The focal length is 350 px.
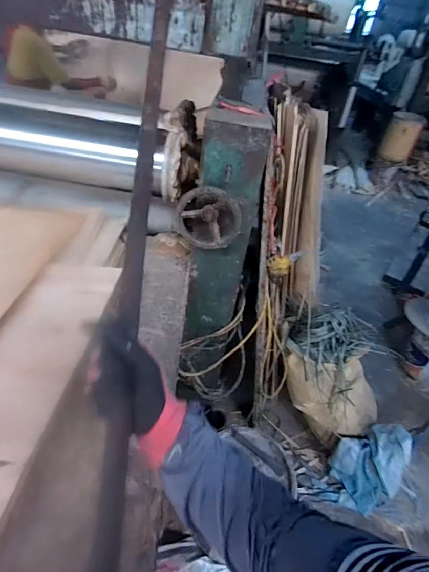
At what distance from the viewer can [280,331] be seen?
1379mm

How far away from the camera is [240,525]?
13.90 inches

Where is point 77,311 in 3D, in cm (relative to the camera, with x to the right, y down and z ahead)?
(-29.2, 5.4, 73.6)

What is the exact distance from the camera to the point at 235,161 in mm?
843

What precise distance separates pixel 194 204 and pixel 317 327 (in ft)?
2.393

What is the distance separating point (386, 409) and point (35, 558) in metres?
1.694

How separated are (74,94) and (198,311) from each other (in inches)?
84.92

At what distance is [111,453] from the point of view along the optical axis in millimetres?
347

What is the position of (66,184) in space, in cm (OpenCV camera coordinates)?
(-58.2, -39.7, 136.0)

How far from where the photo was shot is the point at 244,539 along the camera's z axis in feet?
1.149

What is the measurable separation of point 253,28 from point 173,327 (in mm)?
710

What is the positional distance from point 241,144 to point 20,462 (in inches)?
30.21

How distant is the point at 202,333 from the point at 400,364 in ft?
4.845

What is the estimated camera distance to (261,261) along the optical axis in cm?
103.6

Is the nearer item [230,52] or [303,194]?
[230,52]

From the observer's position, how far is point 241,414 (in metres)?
1.597

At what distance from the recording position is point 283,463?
3.573 ft

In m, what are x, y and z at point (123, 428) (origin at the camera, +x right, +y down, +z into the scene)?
(-0.093, 0.146, 0.356)

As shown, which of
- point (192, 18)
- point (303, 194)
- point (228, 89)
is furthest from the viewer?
point (303, 194)

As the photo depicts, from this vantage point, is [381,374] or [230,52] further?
[381,374]

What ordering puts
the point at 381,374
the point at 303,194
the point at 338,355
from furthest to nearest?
the point at 381,374, the point at 338,355, the point at 303,194

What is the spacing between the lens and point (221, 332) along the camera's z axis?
1.204 metres
